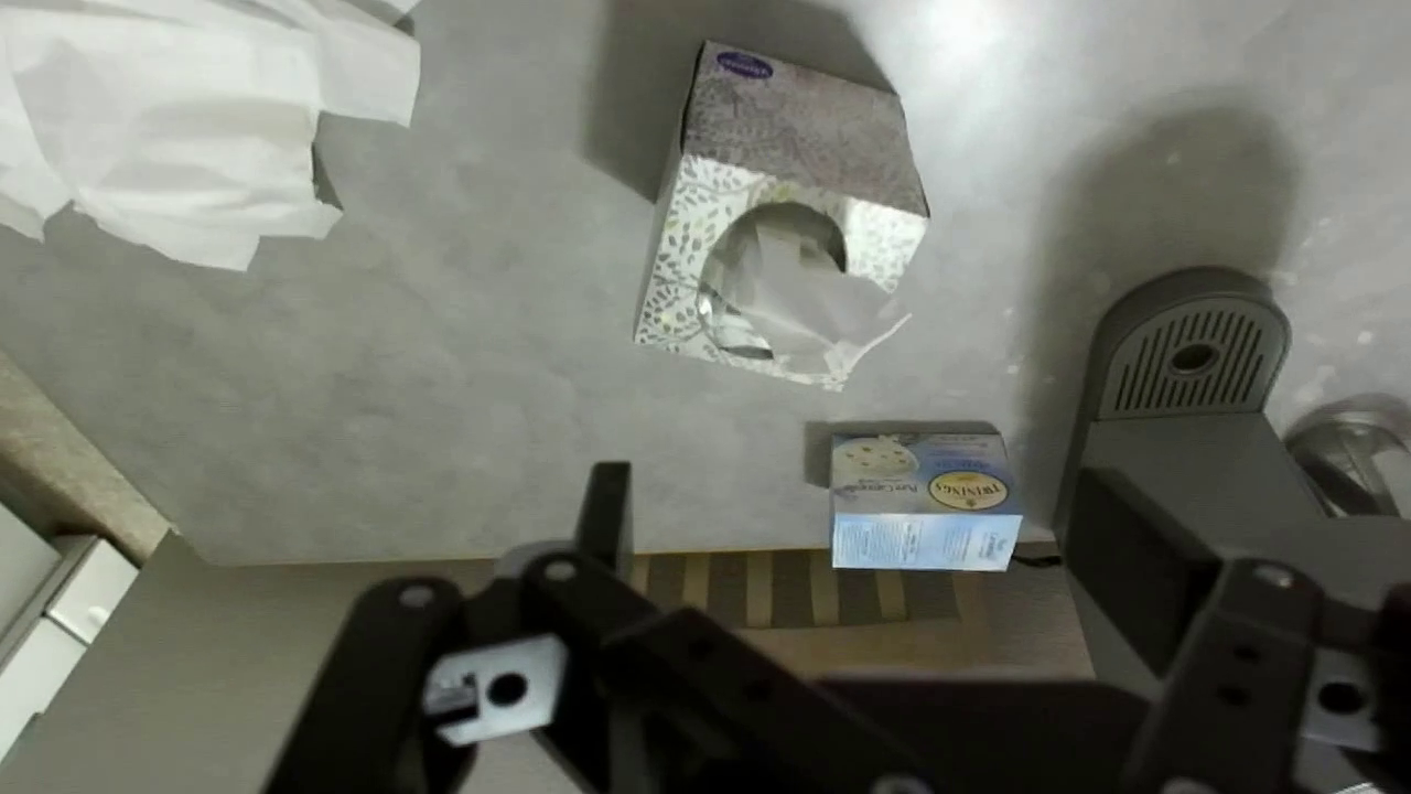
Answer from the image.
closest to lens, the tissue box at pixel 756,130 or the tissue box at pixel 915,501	The tissue box at pixel 756,130
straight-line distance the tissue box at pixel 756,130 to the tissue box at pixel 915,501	0.30 m
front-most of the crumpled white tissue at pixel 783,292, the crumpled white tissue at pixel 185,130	The crumpled white tissue at pixel 783,292
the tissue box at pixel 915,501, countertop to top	0.08 m
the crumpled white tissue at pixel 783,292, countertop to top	0.21 m
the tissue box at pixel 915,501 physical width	0.13 m
